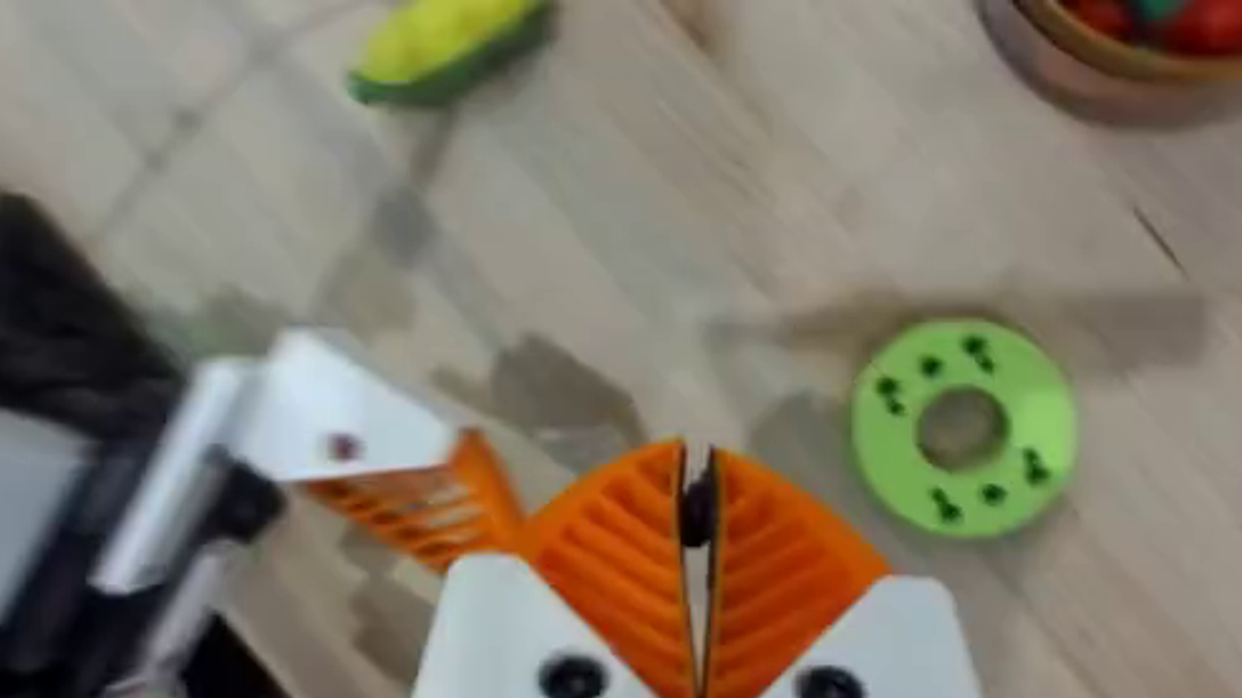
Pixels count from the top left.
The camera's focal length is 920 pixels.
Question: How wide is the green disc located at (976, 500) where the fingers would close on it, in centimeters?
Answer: About 8.9 centimeters, judging by the image.

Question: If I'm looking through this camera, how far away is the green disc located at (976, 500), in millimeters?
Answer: Around 380 millimeters.

